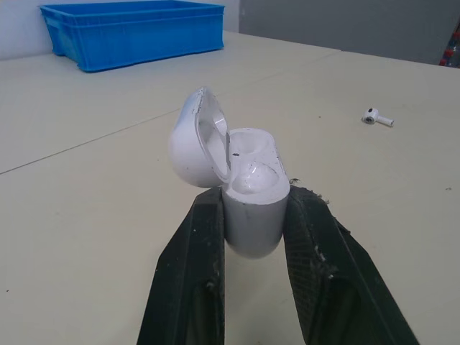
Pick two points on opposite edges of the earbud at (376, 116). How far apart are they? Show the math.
Real span ≈ 2.7 cm
Edge pixels: (363, 115), (390, 118)
Span in the image = √((390 − 363)² + (118 − 115)²) = 27 px
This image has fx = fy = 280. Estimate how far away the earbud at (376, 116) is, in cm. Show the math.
Depth = focal length × real span / span in the image = 280 × 2.7 / 27 = 28.0 cm
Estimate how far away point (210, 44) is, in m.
0.567
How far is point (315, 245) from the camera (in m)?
0.064
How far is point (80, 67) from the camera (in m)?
0.451
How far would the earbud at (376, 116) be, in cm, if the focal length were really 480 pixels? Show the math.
Depth = focal length × real span / span in the image = 480 × 2.7 / 27 = 48.0 cm
